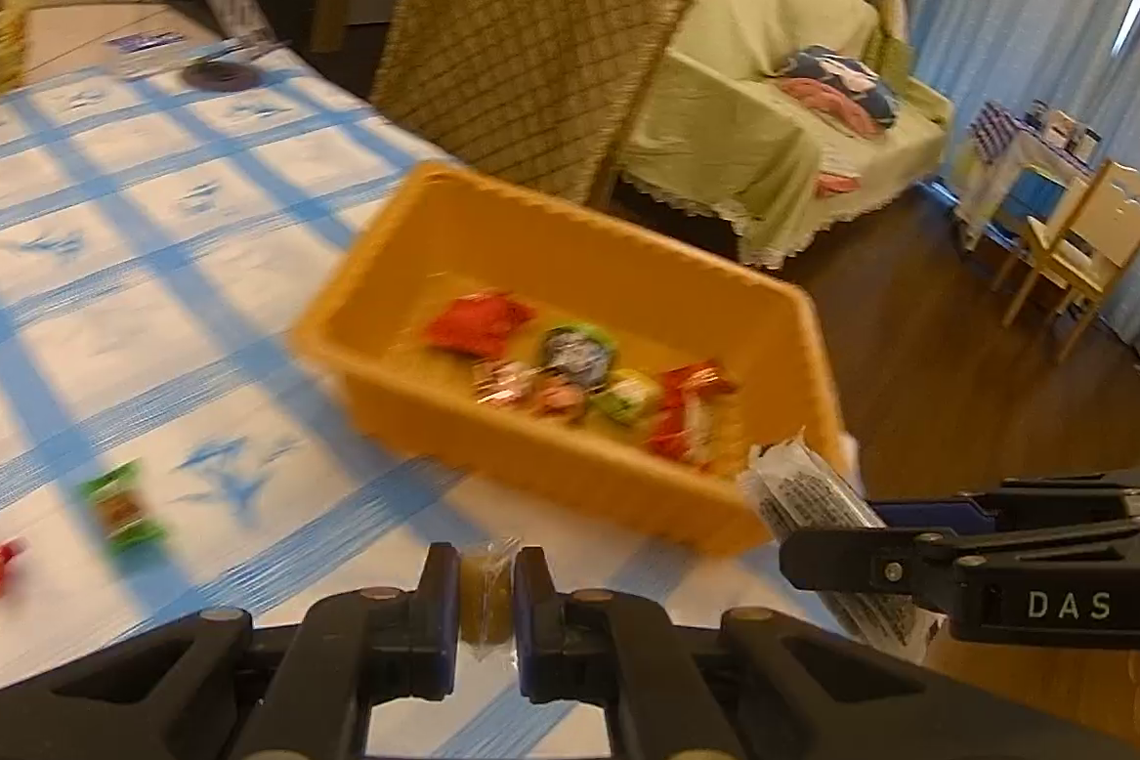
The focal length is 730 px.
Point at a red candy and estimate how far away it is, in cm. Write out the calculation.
Location: (479, 323)
Edge pixels: (451, 304), (505, 346)
Apparent size = sqrt((505 - 451)**2 + (346 - 304)**2) = 68 px
Physical size ~ 3.9 cm
Depth = focal length * physical size / apparent size = 730 * 3.9 / 68 = 41.9 cm
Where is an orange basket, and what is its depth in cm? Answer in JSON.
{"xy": [457, 231], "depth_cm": 46.5}
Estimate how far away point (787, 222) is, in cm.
181.8
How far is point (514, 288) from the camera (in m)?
0.477
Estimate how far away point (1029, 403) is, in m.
2.248
